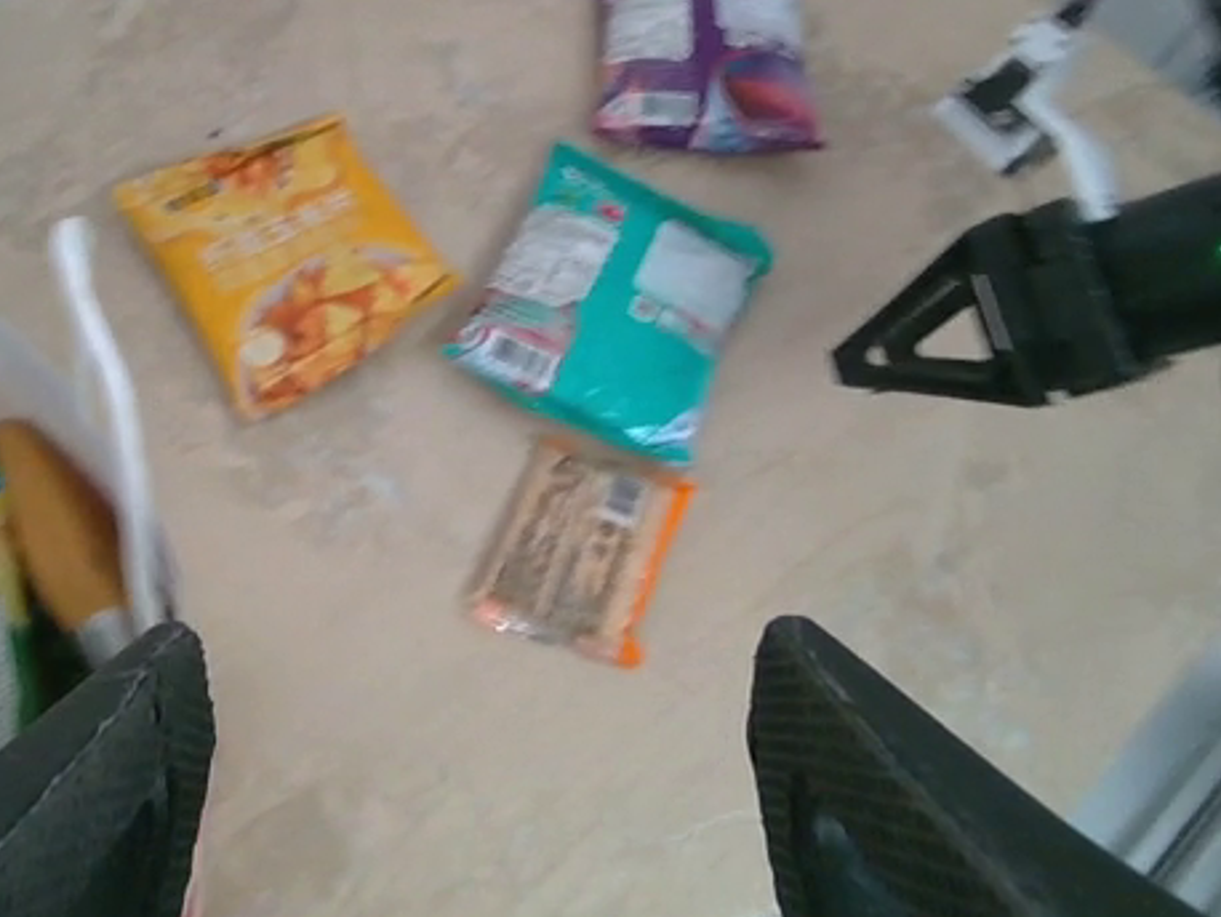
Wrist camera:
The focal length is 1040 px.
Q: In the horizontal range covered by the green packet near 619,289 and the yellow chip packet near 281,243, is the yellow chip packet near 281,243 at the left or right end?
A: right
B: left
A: B
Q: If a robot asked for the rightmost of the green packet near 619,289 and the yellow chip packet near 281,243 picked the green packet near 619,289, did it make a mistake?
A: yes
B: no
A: B
